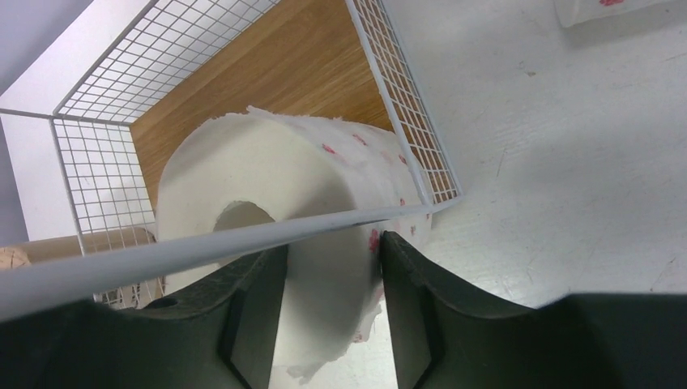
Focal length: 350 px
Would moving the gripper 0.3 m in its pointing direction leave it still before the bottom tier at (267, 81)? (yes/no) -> no
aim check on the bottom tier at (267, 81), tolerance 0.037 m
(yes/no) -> no
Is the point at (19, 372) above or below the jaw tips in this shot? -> below
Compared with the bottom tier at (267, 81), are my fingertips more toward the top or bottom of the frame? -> bottom
